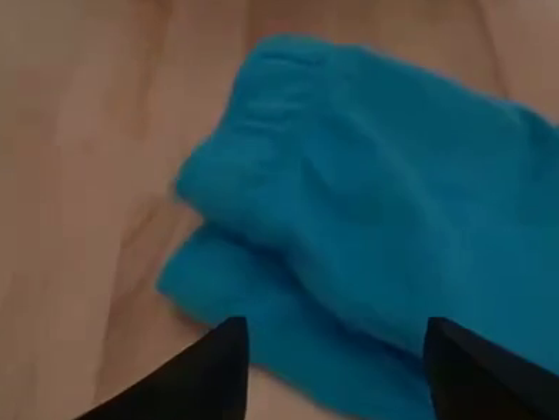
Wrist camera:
Say how the jaws should travel, in their own frame, to arrive at the blue cloth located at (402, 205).
Answer:
Right by 3.1 centimeters / up by 1.2 centimeters / forward by 7.7 centimeters.
